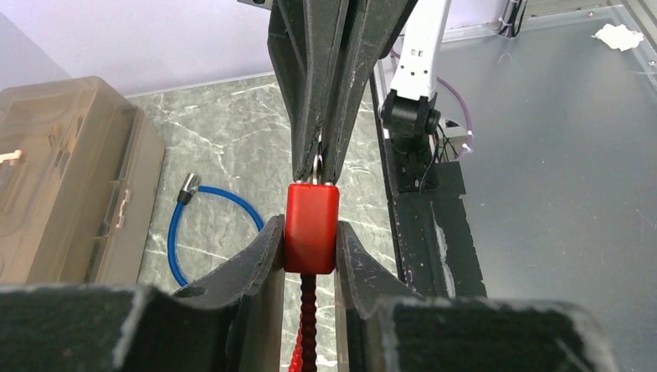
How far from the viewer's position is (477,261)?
560 millimetres

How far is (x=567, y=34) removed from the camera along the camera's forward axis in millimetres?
743

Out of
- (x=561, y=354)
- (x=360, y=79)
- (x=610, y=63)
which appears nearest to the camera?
(x=561, y=354)

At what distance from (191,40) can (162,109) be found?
16.8 cm

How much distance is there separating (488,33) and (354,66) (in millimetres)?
786

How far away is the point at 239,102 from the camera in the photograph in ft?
2.627

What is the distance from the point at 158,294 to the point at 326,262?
6.5 centimetres

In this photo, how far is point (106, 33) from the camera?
0.760 metres

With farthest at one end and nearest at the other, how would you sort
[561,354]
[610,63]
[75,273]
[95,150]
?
[610,63]
[95,150]
[75,273]
[561,354]

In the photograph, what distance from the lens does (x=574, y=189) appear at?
591 mm

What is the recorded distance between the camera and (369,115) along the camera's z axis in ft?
2.391

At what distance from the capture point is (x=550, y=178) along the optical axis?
606 millimetres

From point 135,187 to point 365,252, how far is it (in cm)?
63.8

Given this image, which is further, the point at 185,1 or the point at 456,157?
the point at 185,1

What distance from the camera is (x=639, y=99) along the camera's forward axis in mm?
649

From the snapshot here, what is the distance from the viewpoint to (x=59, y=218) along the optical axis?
50.2 centimetres

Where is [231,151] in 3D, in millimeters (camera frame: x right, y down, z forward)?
(-199, -70, 741)

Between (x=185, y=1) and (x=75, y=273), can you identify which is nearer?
(x=75, y=273)

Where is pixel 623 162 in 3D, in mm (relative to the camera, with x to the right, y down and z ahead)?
(497, -39, 599)

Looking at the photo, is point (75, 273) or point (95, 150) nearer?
point (75, 273)

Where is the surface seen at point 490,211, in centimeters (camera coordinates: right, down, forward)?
(26.9, 4.2, 59.6)

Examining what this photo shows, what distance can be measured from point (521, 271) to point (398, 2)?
0.537 meters

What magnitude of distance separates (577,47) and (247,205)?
0.731 metres
